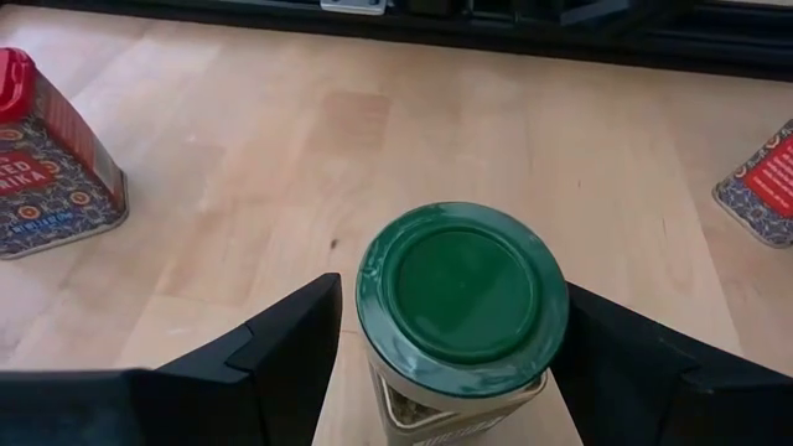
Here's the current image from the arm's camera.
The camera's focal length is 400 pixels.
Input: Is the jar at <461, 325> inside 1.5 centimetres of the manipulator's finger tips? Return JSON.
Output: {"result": false}
